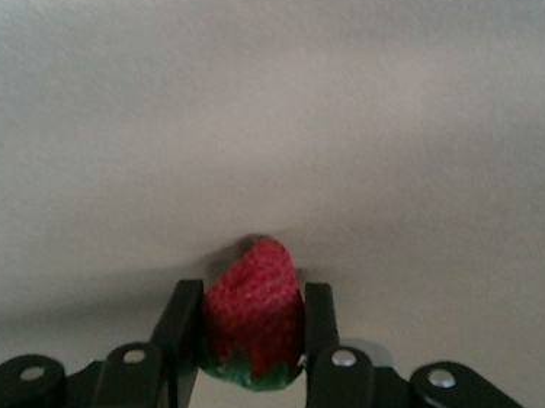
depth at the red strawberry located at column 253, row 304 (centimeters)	14.2
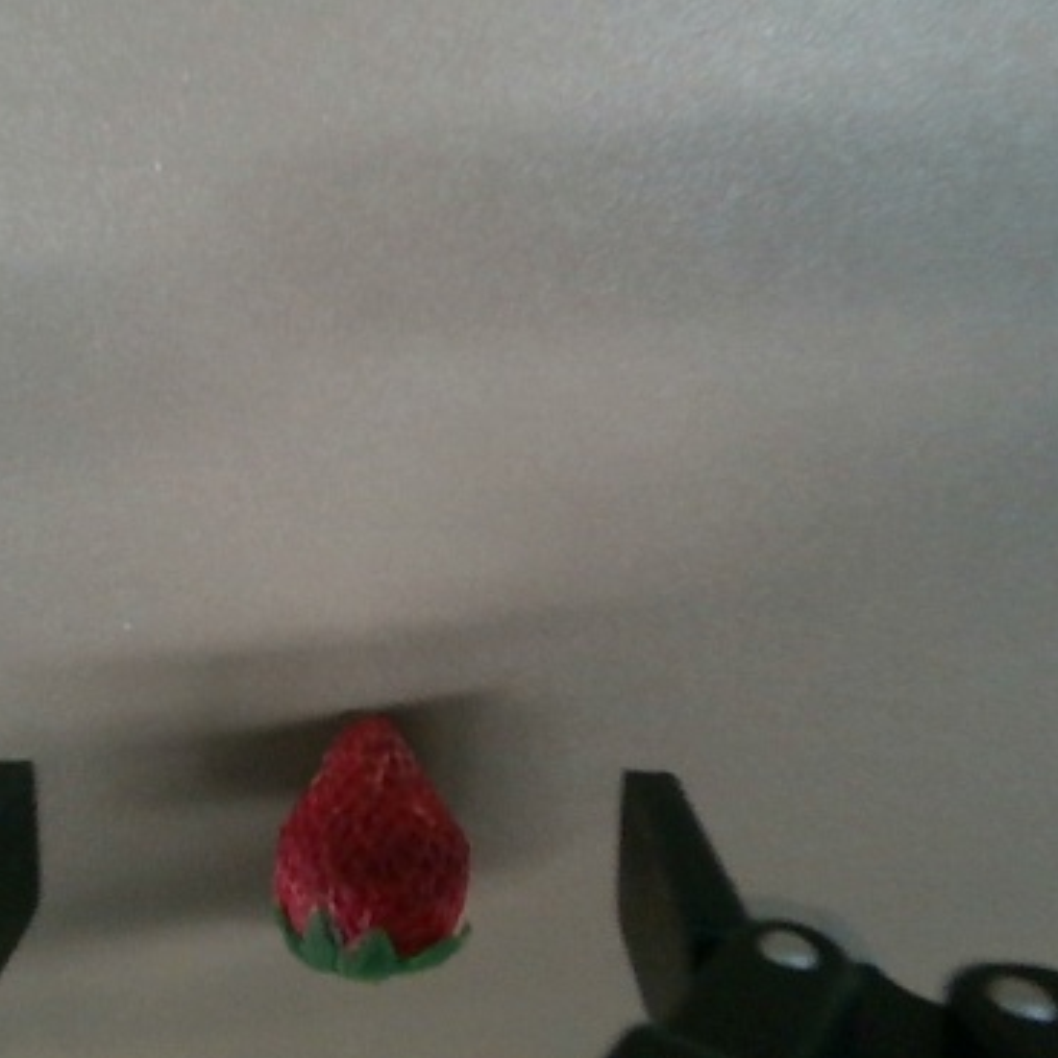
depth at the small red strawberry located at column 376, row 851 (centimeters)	16.1
